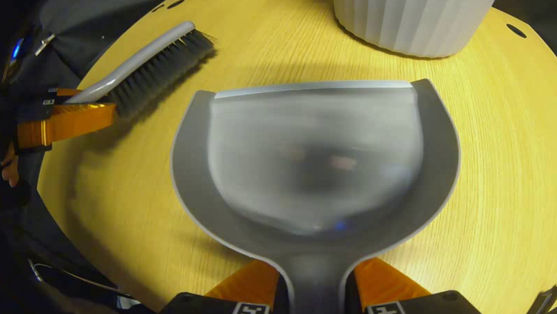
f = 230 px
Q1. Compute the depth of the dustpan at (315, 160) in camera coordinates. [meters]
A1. 0.165

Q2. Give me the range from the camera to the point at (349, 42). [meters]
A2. 0.217

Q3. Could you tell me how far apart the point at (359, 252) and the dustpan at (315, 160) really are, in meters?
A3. 0.083

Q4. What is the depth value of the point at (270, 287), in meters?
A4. 0.093

